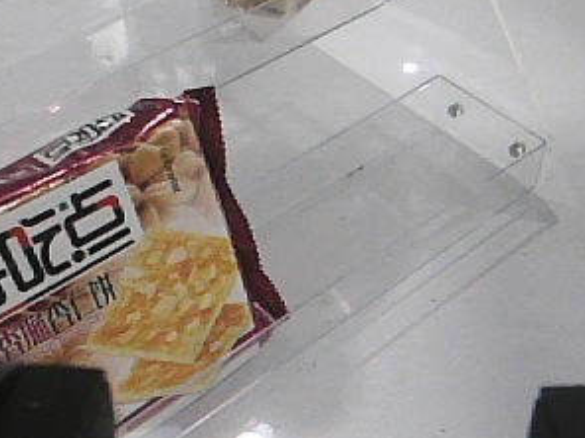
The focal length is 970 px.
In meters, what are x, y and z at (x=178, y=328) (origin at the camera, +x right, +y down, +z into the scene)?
(-0.046, 0.044, 0.393)

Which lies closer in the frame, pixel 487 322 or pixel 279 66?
pixel 487 322

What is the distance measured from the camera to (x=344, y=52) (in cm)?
60.5

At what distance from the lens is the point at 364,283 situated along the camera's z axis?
47.0 centimetres

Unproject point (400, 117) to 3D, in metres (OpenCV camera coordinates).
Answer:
(0.062, -0.059, 0.558)

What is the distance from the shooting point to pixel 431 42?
60.9 cm

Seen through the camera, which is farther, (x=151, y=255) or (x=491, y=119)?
(x=491, y=119)

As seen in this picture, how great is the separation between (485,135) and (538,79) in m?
0.065

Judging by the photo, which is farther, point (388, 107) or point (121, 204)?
point (388, 107)

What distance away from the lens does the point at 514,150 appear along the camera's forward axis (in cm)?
53.2

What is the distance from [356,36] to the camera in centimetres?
61.6

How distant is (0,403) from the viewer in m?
0.104

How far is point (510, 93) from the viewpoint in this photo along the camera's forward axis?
571 millimetres

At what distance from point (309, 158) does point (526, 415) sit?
0.191 m

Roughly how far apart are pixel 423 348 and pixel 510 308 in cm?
4.9

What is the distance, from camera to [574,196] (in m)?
0.508

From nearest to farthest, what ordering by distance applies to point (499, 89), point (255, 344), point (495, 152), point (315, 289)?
point (255, 344) < point (315, 289) < point (495, 152) < point (499, 89)

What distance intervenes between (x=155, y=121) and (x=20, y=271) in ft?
0.239

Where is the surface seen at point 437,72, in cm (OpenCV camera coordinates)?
(8.9, -9.0, 58.8)

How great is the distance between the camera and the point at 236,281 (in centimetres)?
40.4

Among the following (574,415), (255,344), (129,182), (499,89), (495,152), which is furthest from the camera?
(499,89)

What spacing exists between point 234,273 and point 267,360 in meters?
0.057
